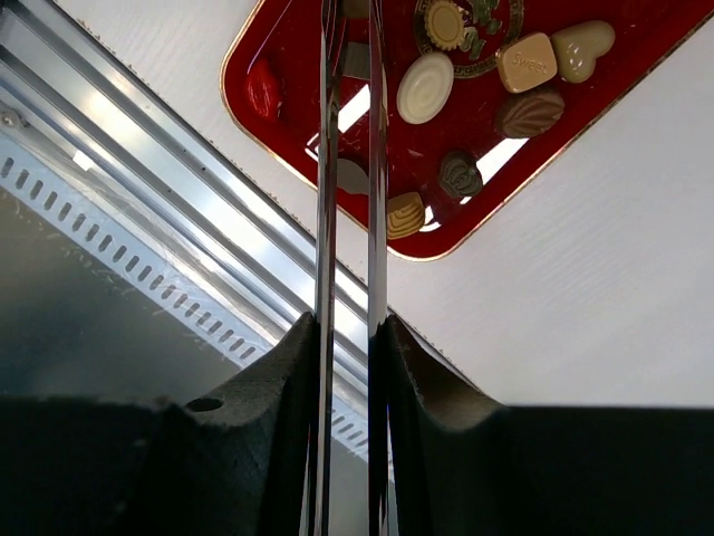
nearer the camera? the spot at [17, 316] or the spot at [679, 281]
Tell me briefly.
Pretty sure it's the spot at [679, 281].
Would the spot at [185, 132] be farther from the viewpoint than the spot at [584, 404]?
No.
If you stretched a string from the spot at [268, 169] straight to the spot at [185, 132], how long would it be? Tell me briefly.
Roughly 5.5 centimetres.
Depth to the spot at [479, 145], please. Tell me briefly.
It's 25.0 centimetres away.
depth of the spot at [669, 243]
Tell me briefly.
It's roughly 27.0 centimetres from the lens.
